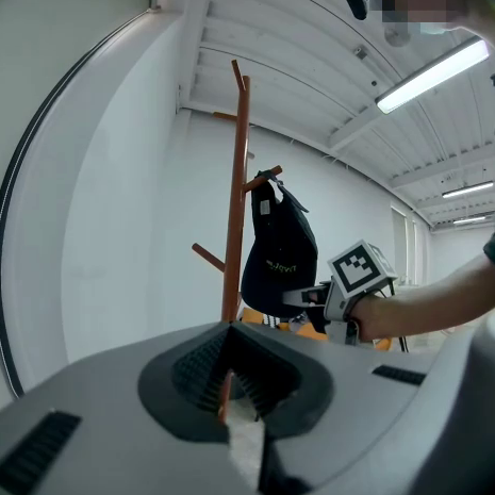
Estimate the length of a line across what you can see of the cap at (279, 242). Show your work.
Physical span ≈ 12.2 cm
Edges: (254, 242), (316, 244)
Span in pixels = √((316 − 254)² + (244 − 242)²) = 62 px
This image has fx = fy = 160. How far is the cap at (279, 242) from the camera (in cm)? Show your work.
Distance = focal length × physical span ÷ span in pixels = 160 × 12.2 ÷ 62 = 31.5 cm
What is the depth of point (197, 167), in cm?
137.6
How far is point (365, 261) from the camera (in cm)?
18.1
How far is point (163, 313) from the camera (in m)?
1.218
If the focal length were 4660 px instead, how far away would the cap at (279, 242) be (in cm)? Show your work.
Distance = focal length × physical span ÷ span in pixels = 4660 × 12.2 ÷ 62 = 917.0 cm
